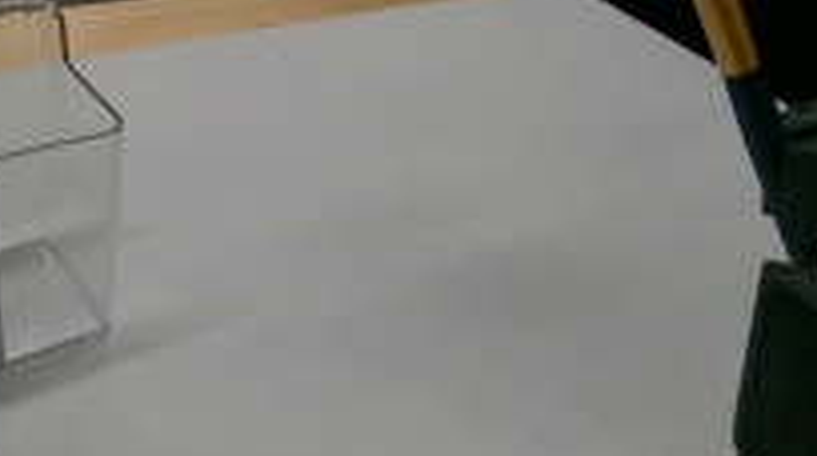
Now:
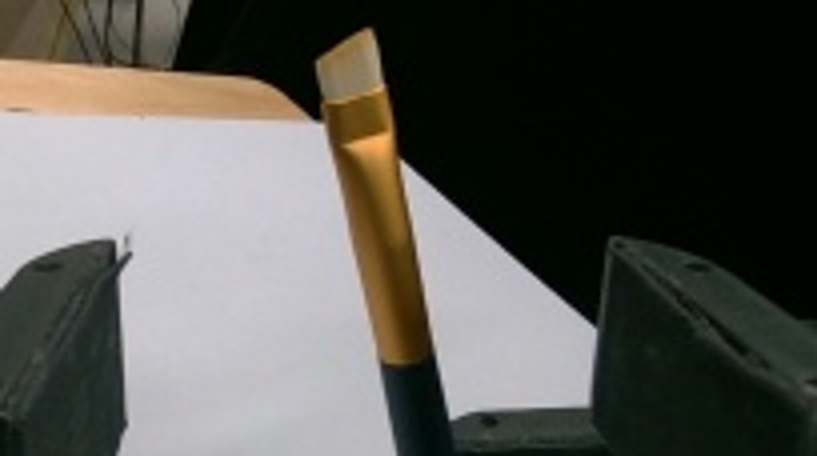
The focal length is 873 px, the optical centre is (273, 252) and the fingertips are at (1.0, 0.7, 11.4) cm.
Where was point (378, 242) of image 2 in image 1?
out of view
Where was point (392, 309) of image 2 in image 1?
[726, 36]
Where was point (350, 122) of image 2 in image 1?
out of view
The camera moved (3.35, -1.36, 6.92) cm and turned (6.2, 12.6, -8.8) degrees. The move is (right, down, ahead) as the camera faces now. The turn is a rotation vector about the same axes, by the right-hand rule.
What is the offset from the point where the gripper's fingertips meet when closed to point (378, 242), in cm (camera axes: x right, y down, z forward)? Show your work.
In image 1: out of view, so can't triangulate
Estimated depth ≈ 11.4 cm
Right of the camera = (x − centre x) × depth / focal length = (378 − 273) × 11.4 / 873 = 1.4 cm
Down from the camera = (y − centre y) × depth / focal length = (242 − 252) × 11.4 / 873 = -0.1 cm
From the fingertips = (right, down, depth) − fingertips = (1.4, -0.1, 11.4) − (1.0, 0.7, 11.4) = (0.4, -0.8, 0.0) cm
Between the fingers? yes
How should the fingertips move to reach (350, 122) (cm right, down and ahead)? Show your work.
In image 1: out of view, so can't triangulate
Estimated depth ≈ 11.3 cm
Right of the camera = (x − centre x) × depth / focal length = (350 − 273) × 11.3 / 873 = 1.0 cm
Down from the camera = (y − centre y) × depth / focal length = (122 − 252) × 11.3 / 873 = -1.7 cm
From the fingertips = (right, down, depth) − fingertips = (1.0, -1.7, 11.3) − (1.0, 0.7, 11.4) = (0.0, -2.4, -0.1) cm
Between the fingers? no
